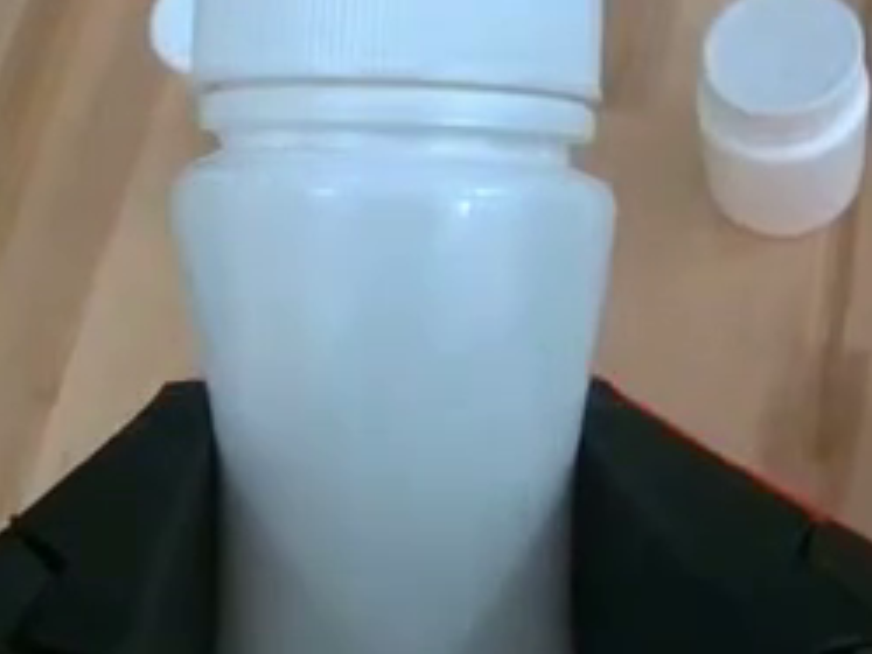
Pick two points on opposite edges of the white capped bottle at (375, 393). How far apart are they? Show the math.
Physical size: about 3.0 cm
Endpoints: (207, 400), (585, 386)
Size in the image = sqrt((585 - 207)^2 + (400 - 386)^2) = 378 px
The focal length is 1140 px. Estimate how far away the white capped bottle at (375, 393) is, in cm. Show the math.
Distance = focal length * physical size / size in the image = 1140 * 3.0 / 378 = 9.0 cm
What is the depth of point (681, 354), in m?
0.318
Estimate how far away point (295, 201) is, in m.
0.082
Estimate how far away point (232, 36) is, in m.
0.086
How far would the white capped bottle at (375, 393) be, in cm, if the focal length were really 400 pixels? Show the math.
Distance = focal length * physical size / size in the image = 400 * 3.0 / 378 = 3.2 cm
